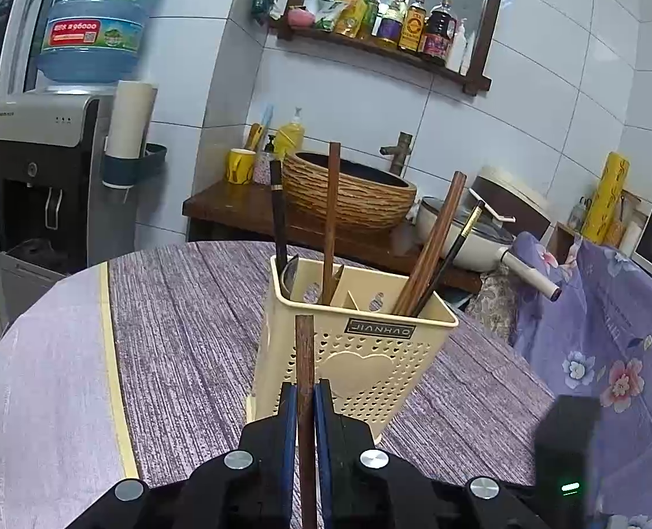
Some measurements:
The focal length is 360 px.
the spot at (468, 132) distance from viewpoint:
1155 millimeters.
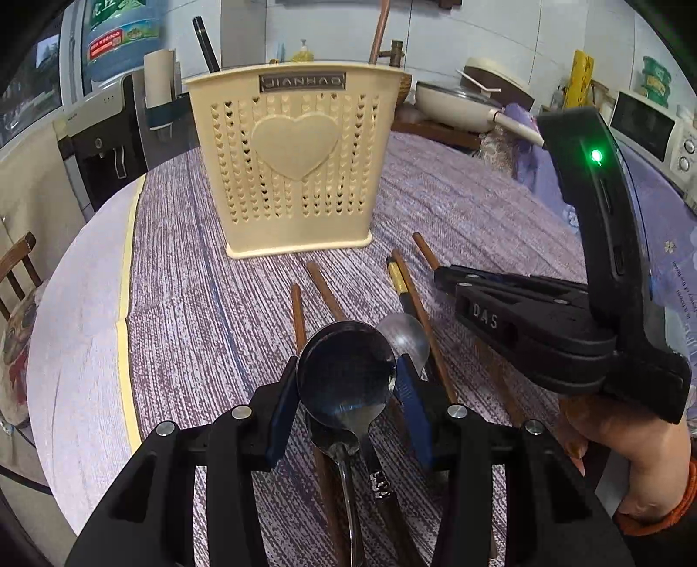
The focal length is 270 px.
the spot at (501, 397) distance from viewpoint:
149 millimeters.
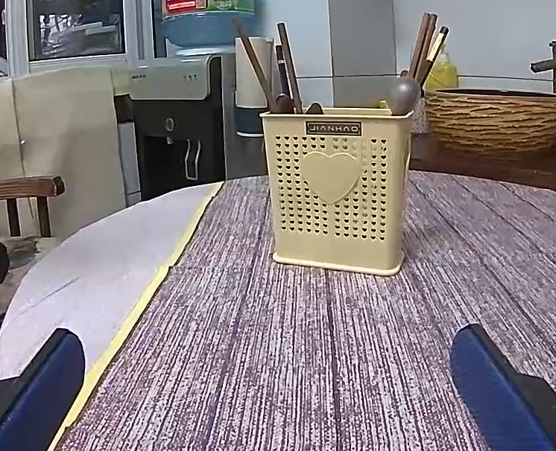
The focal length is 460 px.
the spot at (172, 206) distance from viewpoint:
682 millimeters.
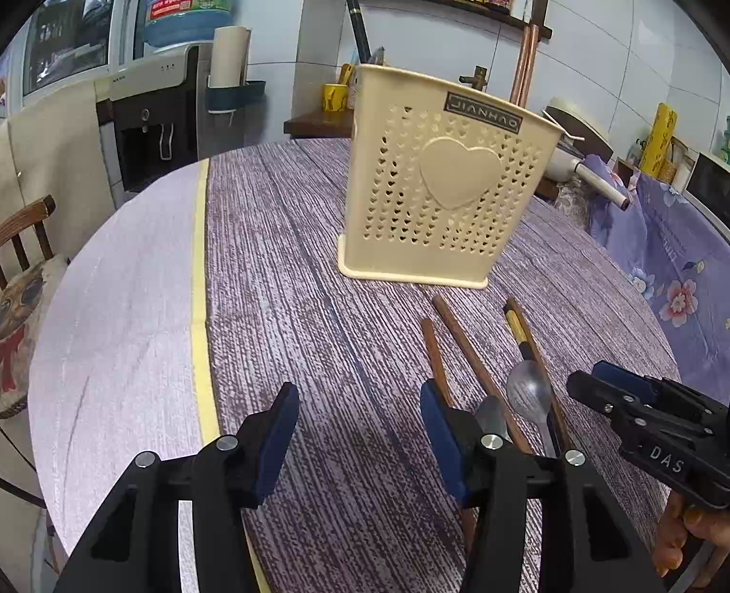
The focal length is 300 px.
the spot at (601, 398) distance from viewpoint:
119 millimeters.
